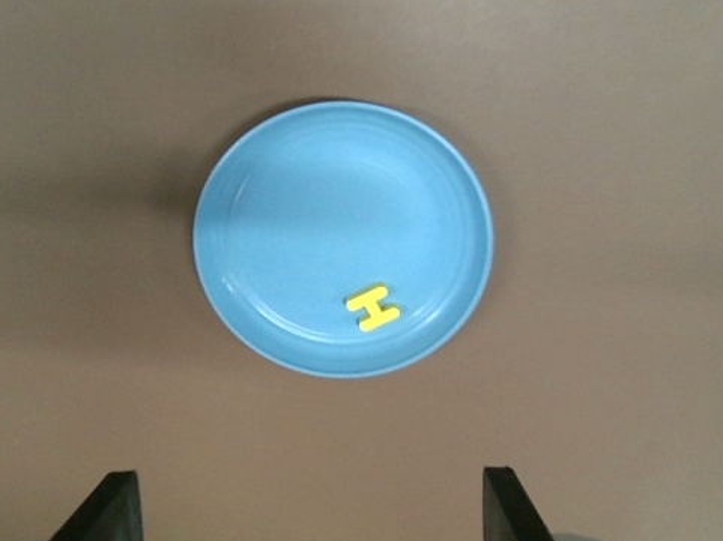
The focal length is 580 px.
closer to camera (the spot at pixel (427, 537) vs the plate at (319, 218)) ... The plate at (319, 218).
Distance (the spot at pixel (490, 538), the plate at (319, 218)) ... 28 cm.
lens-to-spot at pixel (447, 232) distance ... 40 cm.
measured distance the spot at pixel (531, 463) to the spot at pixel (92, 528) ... 44 cm.
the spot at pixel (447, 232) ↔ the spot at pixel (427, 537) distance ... 30 cm.
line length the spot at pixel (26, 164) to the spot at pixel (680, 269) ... 46 cm.
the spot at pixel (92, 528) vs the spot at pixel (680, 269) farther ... The spot at pixel (680, 269).
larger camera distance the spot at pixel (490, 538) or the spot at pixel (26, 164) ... The spot at pixel (26, 164).
